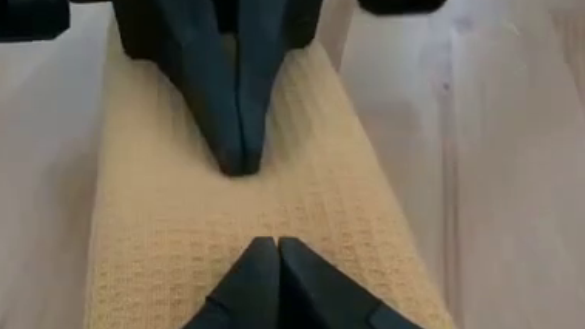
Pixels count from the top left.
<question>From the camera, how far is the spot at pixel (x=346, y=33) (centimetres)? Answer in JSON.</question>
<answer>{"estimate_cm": 23.8}</answer>
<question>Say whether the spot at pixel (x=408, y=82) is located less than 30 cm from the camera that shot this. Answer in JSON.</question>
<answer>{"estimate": true}</answer>
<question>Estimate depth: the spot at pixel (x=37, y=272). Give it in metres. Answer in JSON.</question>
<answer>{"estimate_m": 0.137}</answer>
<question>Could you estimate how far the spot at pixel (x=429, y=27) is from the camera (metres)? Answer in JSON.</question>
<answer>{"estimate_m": 0.241}</answer>
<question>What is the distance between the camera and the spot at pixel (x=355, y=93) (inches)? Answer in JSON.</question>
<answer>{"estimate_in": 8.0}</answer>
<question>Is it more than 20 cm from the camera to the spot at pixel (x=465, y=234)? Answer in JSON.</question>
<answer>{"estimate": false}</answer>
